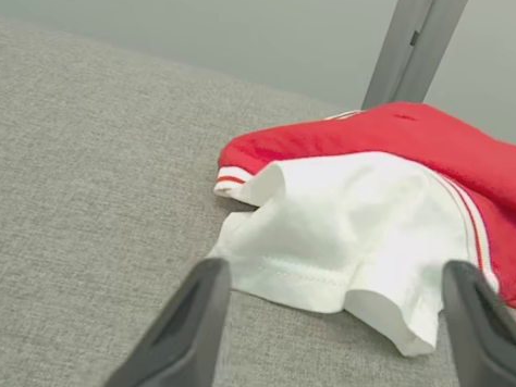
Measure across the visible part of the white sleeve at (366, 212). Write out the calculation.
True size ~ 6.8 cm
Endpoints: (328, 313), (389, 154)
Size in pixels = sqrt((389 - 328)**2 + (313 - 154)**2) = 170 px
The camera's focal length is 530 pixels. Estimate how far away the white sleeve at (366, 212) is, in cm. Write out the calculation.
Distance = focal length * true size / size in pixels = 530 * 6.8 / 170 = 21.2 cm
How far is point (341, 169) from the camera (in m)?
0.20
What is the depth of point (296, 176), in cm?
19.4
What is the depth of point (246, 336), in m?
0.20
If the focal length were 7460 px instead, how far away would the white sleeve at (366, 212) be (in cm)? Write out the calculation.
Distance = focal length * true size / size in pixels = 7460 * 6.8 / 170 = 298.4 cm
